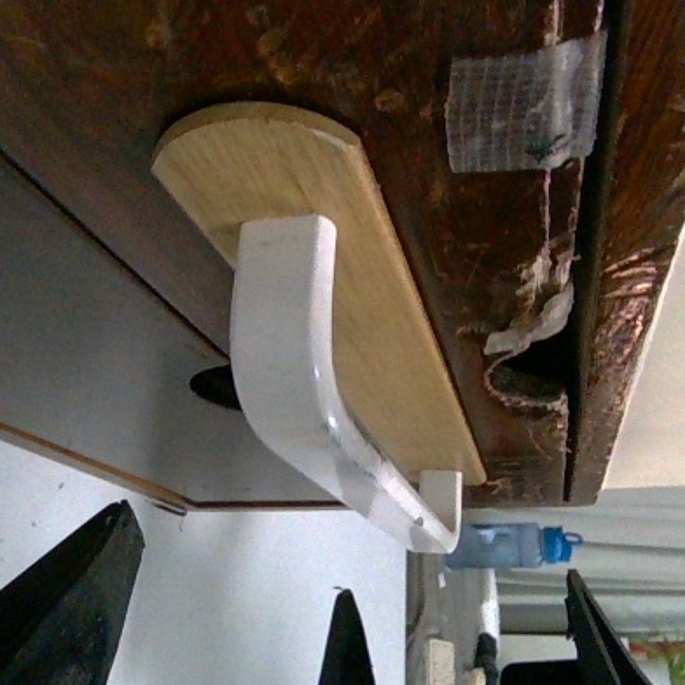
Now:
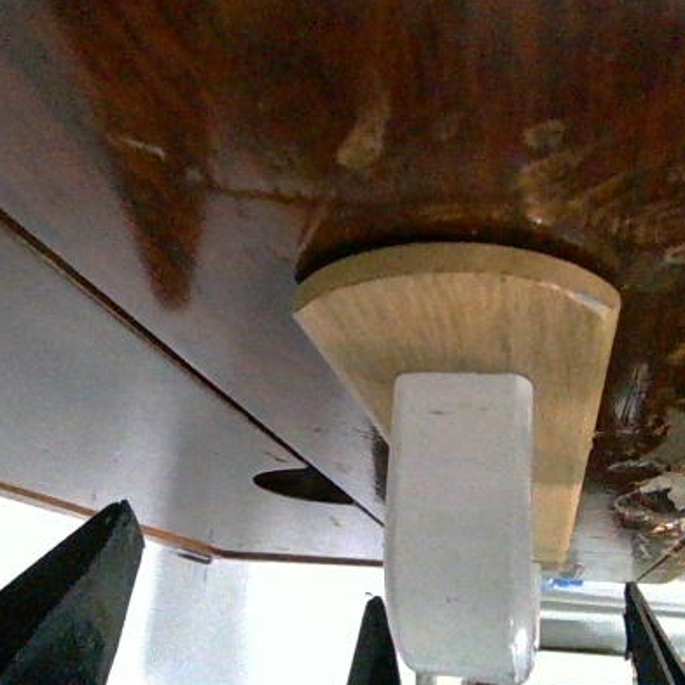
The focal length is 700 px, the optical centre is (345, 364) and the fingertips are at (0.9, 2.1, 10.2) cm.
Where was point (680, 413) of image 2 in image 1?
[473, 261]
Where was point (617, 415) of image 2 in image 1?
[427, 266]
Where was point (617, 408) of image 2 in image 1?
[423, 258]
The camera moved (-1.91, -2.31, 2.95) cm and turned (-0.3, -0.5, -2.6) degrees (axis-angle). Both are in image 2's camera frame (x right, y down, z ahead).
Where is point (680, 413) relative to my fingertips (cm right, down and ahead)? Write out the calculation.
Match in image 1: (473, 261)
Lens distortion: small
Corrected for the turn = (473, 261) rotated by (0.3, 0.5, 2.6) degrees = (484, 263)
Shift in x = 484 − 680 = -196 px
Pixels from centre = 484 − 345 = 139 px
Depth = (focal length × move right − pixels from centre × move ahead) ÷ shift = (700 × (-1.91) − 139 × 2.95) ÷ (-196) = (-1337 − 410.05) ÷ (-196) = -1747.05 ÷ (-196) = 8.9 cm
Right of the camera = (x − centre x) × depth ÷ focal length = (680 − 345) × 8.9 ÷ 700 = 4.3 cm
Down from the camera = (y − centre y) × depth ÷ focal length = (413 − 364) × 8.9 ÷ 700 = 0.6 cm
From the fingertips = (right, down, depth) − fingertips = (4.3, 0.6, 8.9) − (0.9, 2.1, 10.2) = (3.4, -1.5, -1.3) cm
Is that point where the fingertips would close? no
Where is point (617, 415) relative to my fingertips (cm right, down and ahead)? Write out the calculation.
Match in image 1: (427, 266)
Lens distortion: small
Corrected for the turn = (427, 266) rotated by (0.3, 0.5, 2.6) degrees = (438, 266)
Shift in x = 438 − 617 = -179 px
Pixels from centre = 438 − 345 = 93 px
Depth = (focal length × move right − pixels from centre × move ahead) ÷ shift = (700 × (-1.91) − 93 × 2.95) ÷ (-179) = (-1337 − 274.35) ÷ (-179) = -1611.35 ÷ (-179) = 9.0 cm
Right of the camera = (x − centre x) × depth ÷ focal length = (617 − 345) × 9.0 ÷ 700 = 3.5 cm
Down from the camera = (y − centre y) × depth ÷ focal length = (415 − 364) × 9.0 ÷ 700 = 0.7 cm
From the fingertips = (right, down, depth) − fingertips = (3.5, 0.7, 9.0) − (0.9, 2.1, 10.2) = (2.6, -1.4, -1.2) cm
Is that point where the fingertips would close? no
